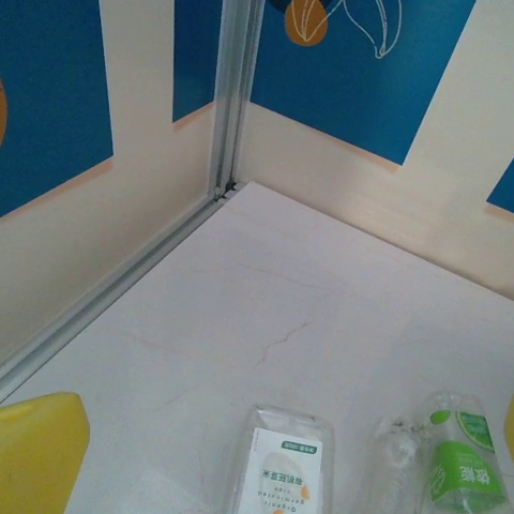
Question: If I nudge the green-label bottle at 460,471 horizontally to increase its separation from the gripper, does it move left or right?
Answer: right

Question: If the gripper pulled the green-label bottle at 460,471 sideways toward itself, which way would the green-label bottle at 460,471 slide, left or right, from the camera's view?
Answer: left

